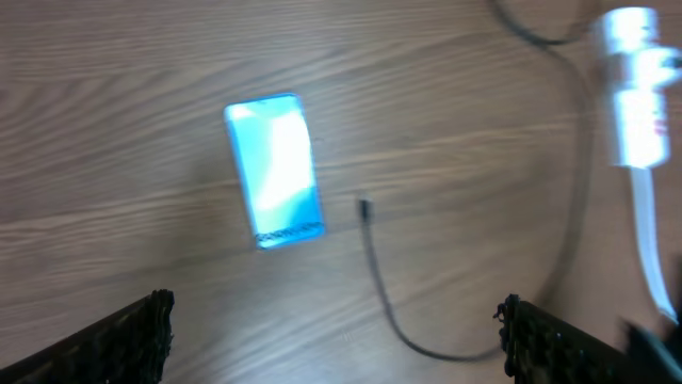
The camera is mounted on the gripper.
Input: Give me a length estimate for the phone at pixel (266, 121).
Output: Maybe 15.7 cm.
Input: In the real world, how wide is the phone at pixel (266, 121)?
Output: Around 7.7 cm, I'd say.
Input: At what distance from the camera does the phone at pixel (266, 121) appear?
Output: The phone at pixel (266, 121) sits about 36.4 cm away.
